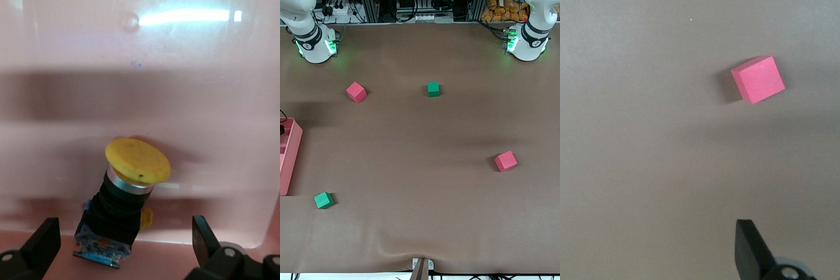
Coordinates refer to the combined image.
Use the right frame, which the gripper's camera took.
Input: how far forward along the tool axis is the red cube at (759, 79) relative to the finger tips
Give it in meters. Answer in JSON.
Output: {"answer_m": 0.363}
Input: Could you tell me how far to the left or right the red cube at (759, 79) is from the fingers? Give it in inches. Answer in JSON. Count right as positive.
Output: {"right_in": 6.6}
